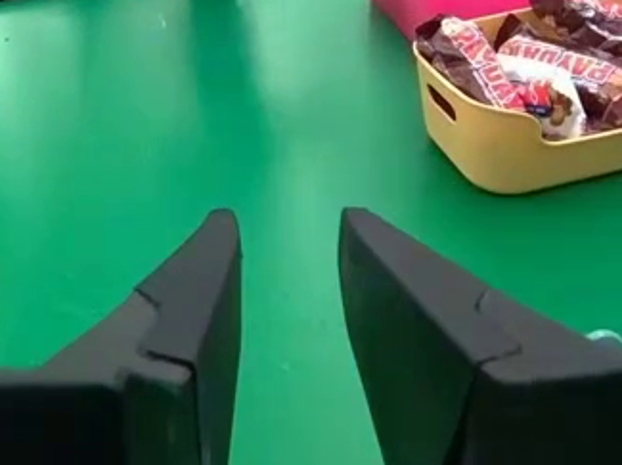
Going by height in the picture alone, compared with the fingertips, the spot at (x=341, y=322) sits lower.
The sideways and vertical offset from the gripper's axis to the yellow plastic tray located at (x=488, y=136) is 11.7 cm to the right and 4.7 cm down.
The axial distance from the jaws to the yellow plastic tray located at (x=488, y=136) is 18.8 cm.
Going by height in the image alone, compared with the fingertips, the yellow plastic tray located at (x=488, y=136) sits higher.
